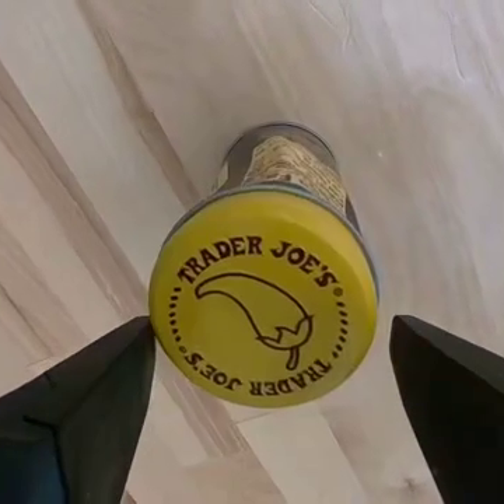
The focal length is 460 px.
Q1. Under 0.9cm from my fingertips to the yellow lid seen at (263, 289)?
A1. No

